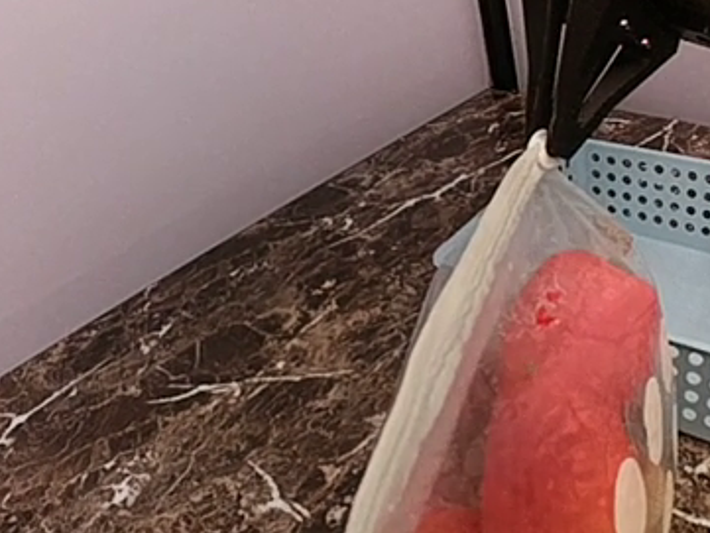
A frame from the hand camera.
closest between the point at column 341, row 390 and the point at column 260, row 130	point at column 341, row 390
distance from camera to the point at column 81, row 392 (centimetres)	55.5
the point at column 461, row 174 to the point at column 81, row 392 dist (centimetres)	45.6
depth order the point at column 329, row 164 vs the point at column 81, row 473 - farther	point at column 329, row 164
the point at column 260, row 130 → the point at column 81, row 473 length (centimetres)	43.8
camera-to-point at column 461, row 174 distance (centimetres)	73.8
